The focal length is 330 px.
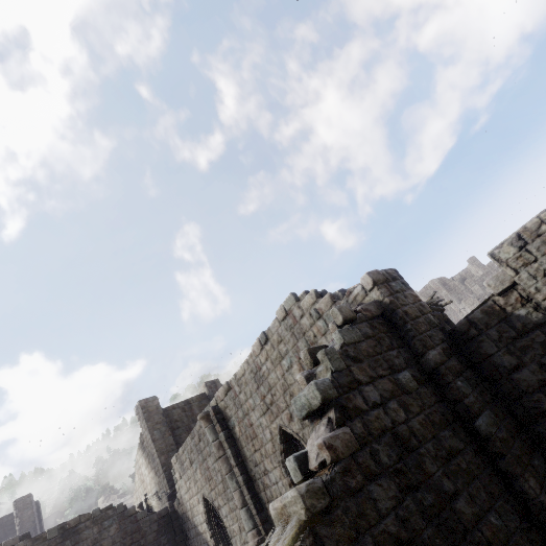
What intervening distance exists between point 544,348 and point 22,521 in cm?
4808

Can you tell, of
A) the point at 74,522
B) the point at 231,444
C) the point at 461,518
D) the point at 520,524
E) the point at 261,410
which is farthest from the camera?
the point at 74,522

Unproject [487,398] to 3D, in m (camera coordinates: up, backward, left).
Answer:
(-2.58, -6.56, -4.35)

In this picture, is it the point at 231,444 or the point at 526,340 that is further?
the point at 231,444

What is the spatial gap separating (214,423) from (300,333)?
266 inches

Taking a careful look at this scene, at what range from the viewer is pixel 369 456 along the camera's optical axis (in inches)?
191

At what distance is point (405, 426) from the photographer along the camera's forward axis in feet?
18.1

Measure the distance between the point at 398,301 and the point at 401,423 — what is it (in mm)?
2887

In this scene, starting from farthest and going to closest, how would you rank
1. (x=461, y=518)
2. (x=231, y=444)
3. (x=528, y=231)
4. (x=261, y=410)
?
1. (x=231, y=444)
2. (x=261, y=410)
3. (x=528, y=231)
4. (x=461, y=518)

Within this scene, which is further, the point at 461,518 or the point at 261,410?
the point at 261,410

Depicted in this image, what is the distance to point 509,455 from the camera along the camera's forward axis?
5.71 meters

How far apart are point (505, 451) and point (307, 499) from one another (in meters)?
4.17

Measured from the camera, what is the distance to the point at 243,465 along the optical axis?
12948mm

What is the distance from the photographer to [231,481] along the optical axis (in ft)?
42.1

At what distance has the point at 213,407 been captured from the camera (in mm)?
14033

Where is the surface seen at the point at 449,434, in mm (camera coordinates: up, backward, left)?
(-2956, -5825, -3196)

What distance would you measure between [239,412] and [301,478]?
29.2ft

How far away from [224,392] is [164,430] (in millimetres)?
11697

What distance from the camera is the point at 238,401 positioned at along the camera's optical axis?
13.1m

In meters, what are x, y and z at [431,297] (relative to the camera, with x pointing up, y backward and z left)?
(-1.56, -19.80, -9.58)

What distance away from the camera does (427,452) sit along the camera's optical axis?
17.5 ft

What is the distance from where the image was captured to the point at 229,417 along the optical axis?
13.7 m

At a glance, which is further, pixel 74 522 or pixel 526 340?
pixel 74 522
